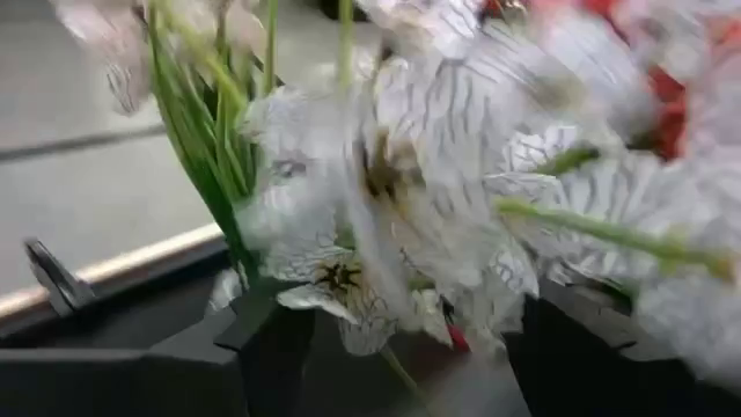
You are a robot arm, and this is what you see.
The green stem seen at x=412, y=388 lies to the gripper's right.
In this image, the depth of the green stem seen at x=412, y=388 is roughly 34 centimetres.
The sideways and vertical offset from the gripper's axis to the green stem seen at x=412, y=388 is 2 centimetres right and 21 centimetres down.
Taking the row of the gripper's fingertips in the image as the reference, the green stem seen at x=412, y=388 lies below it.
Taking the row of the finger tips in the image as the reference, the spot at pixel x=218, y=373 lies below it.
